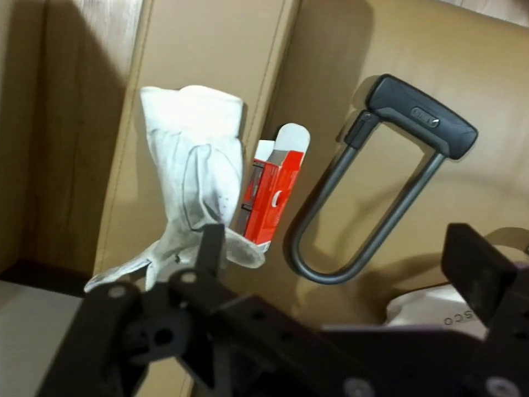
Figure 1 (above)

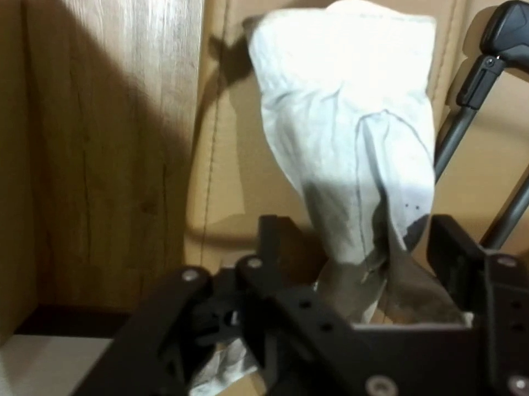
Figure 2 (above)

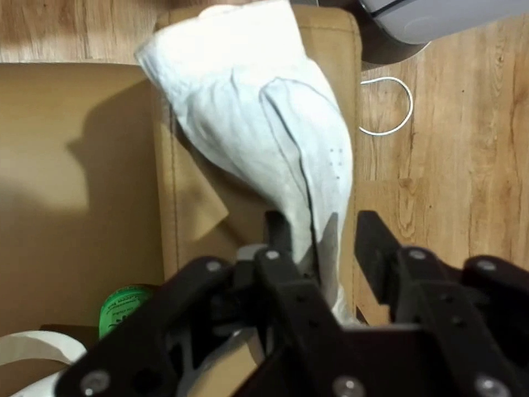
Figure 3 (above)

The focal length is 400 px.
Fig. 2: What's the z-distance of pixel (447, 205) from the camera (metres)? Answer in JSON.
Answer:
{"estimate_m": 0.409}
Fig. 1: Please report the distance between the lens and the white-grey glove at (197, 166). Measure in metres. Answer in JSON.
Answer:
{"estimate_m": 0.277}
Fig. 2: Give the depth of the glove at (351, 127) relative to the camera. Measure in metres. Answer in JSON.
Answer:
{"estimate_m": 0.142}
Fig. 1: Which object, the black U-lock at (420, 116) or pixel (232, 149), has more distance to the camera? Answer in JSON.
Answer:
{"estimate": "black U-lock at (420, 116)"}
